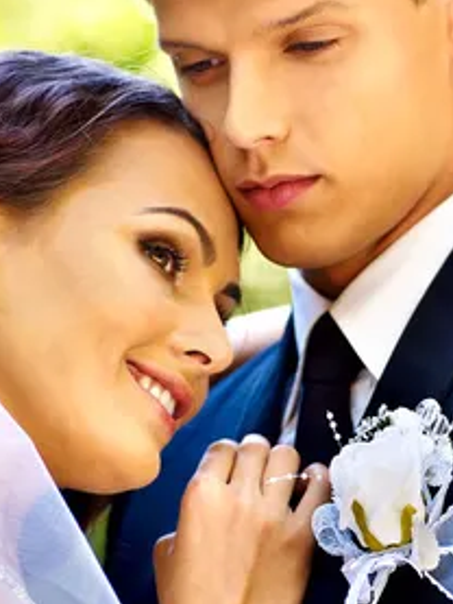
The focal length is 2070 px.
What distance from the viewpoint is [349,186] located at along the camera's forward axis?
3.20 metres

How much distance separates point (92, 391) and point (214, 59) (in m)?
0.55

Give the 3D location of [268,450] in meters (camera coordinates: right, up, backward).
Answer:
(0.07, -0.24, -3.38)

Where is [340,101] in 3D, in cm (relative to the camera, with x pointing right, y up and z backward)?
(17, 30, -315)

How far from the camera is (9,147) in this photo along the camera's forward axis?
10.7 feet

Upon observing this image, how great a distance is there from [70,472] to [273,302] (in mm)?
5638

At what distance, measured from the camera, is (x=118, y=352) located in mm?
3214

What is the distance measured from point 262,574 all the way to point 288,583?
5cm

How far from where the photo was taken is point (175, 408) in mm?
3345

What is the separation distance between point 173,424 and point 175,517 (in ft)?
1.05

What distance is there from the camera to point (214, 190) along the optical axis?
333 cm

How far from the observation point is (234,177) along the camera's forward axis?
330 centimetres

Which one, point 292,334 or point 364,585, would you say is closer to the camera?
point 364,585

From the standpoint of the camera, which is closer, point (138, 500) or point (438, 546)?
point (438, 546)

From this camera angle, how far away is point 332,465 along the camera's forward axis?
3.12 m

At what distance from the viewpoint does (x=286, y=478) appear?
10.9ft

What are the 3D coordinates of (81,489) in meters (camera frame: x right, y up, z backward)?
(-0.24, -0.30, -3.36)

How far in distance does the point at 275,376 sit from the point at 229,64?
63 cm

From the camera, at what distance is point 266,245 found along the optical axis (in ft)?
10.8

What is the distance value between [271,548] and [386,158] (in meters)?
0.64
